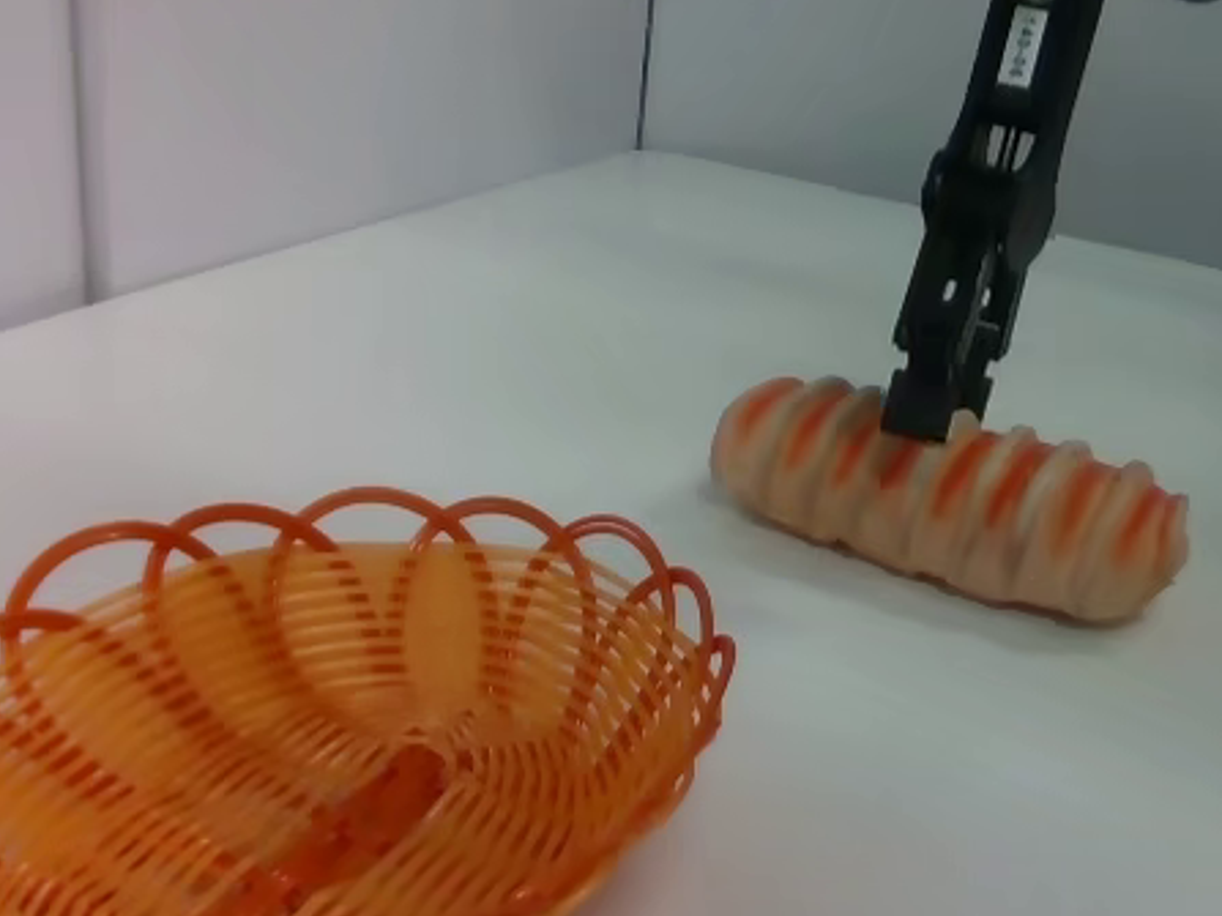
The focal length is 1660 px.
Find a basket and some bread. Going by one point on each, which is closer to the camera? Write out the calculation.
Basket: pixel (293, 788), depth ~ 35.2 cm
Bread: pixel (1004, 515), depth ~ 46.6 cm
Compare the depths: 35.2 < 46.6
Closer: basket
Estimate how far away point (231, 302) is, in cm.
65.0
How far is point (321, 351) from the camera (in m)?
0.616
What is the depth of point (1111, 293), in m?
0.821
